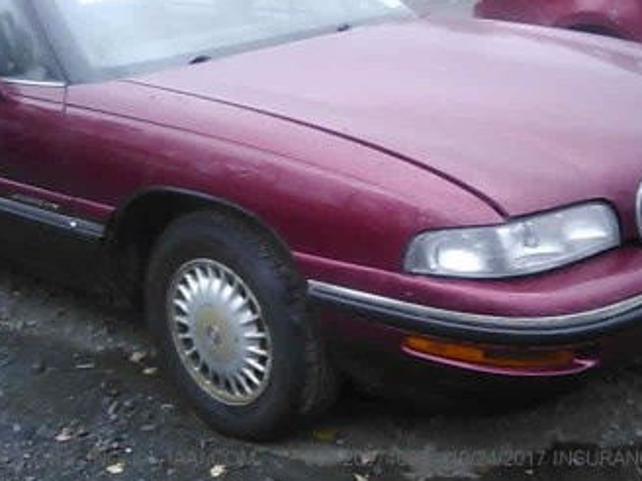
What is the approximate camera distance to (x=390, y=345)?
2.84 m

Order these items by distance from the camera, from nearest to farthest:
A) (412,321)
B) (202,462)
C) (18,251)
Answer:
(412,321)
(202,462)
(18,251)

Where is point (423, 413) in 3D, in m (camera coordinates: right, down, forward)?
(0.32, 0.53, 3.43)

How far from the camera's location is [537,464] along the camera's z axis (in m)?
3.18

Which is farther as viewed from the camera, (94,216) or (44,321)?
(44,321)

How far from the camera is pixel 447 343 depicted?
9.05 feet

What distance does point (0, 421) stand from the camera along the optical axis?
3614mm

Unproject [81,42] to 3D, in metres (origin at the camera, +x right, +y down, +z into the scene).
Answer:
(-0.79, -0.66, 3.62)

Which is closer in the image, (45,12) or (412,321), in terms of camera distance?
(412,321)

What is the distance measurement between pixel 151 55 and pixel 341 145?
1.00 m

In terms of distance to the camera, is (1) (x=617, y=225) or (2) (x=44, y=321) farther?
(2) (x=44, y=321)

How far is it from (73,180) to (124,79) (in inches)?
14.5

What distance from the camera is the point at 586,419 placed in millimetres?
3387

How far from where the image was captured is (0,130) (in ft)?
12.3

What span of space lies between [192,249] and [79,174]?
0.52 meters

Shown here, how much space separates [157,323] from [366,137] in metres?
0.99

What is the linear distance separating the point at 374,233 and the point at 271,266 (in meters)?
0.41

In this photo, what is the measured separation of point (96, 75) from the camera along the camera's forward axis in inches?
139

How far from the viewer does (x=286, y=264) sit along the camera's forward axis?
307 centimetres

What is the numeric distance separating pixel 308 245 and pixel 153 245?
78cm

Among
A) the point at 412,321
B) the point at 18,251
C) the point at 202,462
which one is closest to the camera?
the point at 412,321

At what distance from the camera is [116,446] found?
341 centimetres

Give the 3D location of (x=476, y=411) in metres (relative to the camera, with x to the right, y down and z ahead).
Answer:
(0.42, 0.46, 2.99)
